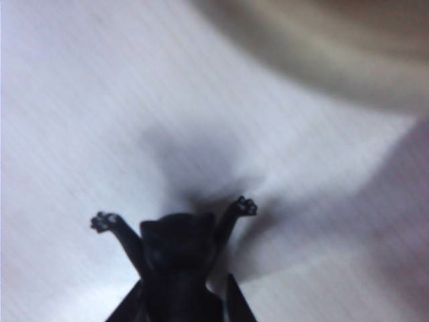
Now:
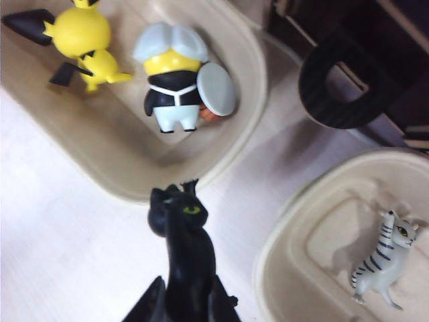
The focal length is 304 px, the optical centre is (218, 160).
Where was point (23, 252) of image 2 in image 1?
out of view
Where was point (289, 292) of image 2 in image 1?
out of view
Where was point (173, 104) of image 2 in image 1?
out of view
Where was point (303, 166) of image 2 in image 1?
out of view
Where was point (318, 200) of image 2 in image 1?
out of view
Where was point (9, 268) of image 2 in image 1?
out of view
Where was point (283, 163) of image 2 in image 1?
out of view
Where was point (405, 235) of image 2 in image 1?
out of view
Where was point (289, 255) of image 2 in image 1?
out of view
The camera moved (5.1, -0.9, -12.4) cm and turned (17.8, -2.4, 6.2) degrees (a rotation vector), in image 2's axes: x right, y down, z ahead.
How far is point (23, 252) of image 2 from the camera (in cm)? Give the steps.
In image 1: out of view, so can't triangulate
Depth ~ 22.4 cm
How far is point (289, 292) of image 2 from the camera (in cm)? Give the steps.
In image 1: out of view, so can't triangulate
Depth ~ 17.9 cm
